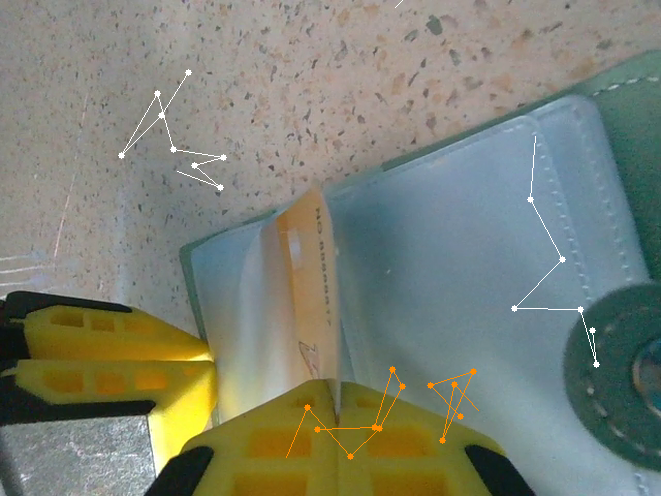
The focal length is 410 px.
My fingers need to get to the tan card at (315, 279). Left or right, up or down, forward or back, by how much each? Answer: 6 millimetres to the left, 22 millimetres up and 19 millimetres forward, gripper frame.
